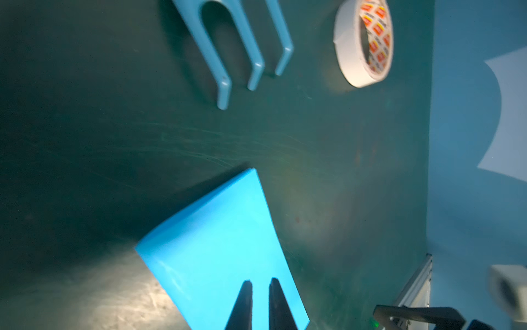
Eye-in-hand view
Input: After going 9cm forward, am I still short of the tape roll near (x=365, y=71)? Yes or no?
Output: Yes
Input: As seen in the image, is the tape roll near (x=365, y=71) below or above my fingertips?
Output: In the image, the tape roll near (x=365, y=71) is above the fingertips.
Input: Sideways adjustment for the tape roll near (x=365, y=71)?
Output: Roughly 4.7in to the right.
